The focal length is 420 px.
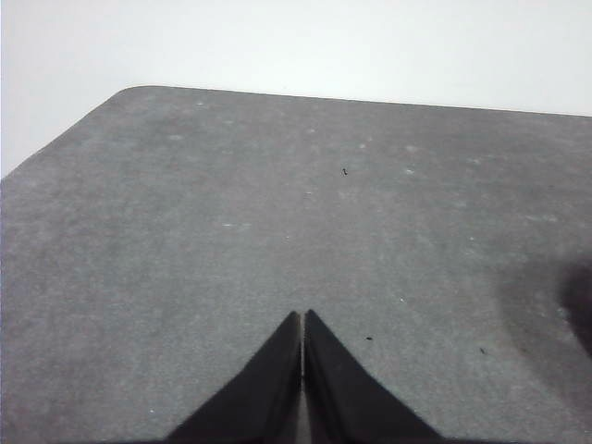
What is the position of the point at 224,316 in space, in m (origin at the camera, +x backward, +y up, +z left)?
(-0.282, -0.063, 0.053)

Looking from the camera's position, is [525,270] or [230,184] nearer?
[525,270]

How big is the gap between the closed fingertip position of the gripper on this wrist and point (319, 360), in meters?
0.031

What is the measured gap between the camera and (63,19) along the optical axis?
2.102ft

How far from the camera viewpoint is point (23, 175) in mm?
424

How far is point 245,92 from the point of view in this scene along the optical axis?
703 millimetres

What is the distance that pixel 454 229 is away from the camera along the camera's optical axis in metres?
0.392

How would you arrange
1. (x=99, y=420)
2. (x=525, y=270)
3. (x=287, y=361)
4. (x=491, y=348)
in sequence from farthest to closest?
1. (x=525, y=270)
2. (x=491, y=348)
3. (x=99, y=420)
4. (x=287, y=361)

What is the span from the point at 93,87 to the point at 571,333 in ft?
2.402

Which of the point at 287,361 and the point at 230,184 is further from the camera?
the point at 230,184

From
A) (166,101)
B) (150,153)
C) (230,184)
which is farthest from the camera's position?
(166,101)

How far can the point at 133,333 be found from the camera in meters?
0.266

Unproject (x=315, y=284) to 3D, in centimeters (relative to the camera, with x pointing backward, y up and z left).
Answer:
(-31.5, -4.6, -1.0)

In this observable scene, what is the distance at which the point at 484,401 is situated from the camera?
0.791 ft

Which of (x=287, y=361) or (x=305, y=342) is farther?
(x=305, y=342)

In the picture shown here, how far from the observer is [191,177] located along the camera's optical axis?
0.445 metres

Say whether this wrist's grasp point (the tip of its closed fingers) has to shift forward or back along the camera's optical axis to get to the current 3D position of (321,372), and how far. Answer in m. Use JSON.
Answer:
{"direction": "back", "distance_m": 0.036}

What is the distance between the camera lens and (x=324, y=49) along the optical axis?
669 mm

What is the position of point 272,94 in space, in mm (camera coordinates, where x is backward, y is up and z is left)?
(-705, 214, 51)

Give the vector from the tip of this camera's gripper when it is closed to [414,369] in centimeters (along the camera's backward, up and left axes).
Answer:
(-13.3, -6.0, -6.7)

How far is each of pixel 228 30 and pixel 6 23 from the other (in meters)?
0.340

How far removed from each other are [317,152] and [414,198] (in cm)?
14.3

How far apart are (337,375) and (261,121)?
54.4 centimetres

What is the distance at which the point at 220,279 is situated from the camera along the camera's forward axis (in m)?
0.312

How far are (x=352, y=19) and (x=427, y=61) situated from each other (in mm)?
139

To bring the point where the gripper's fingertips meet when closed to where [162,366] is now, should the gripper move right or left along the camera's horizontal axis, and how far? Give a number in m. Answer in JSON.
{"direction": "left", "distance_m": 0.083}

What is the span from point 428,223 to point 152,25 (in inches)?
20.74
